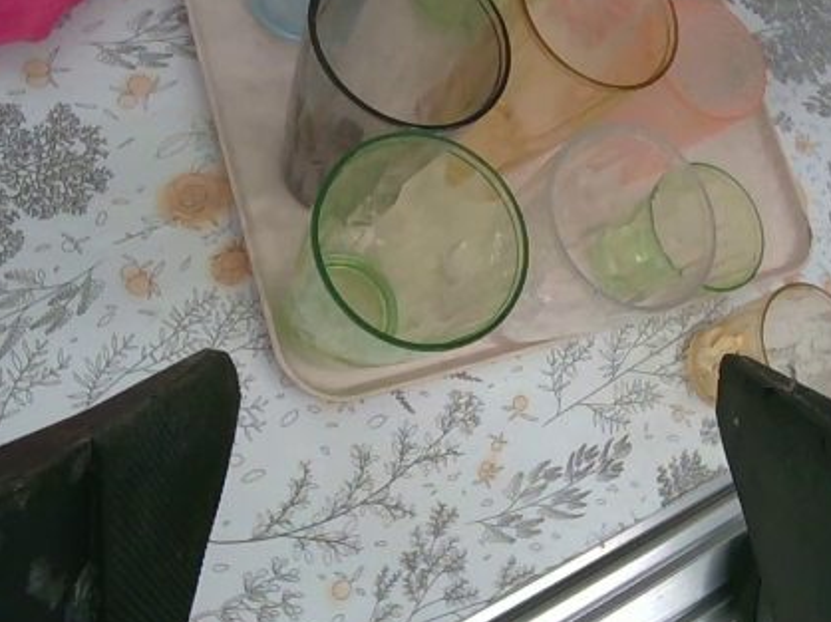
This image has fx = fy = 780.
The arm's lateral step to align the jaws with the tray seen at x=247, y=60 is 0.126m to the left.
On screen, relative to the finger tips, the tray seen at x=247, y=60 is higher.
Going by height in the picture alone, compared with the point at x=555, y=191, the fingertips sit lower.
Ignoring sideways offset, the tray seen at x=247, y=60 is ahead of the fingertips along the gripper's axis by 0.280m.
